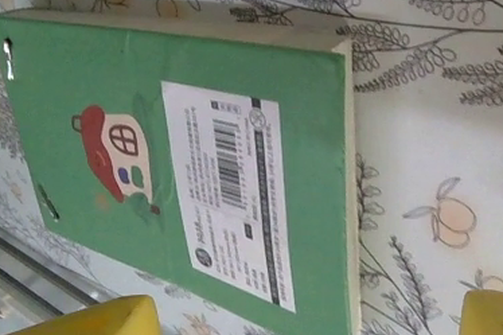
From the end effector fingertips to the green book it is 72 millimetres.
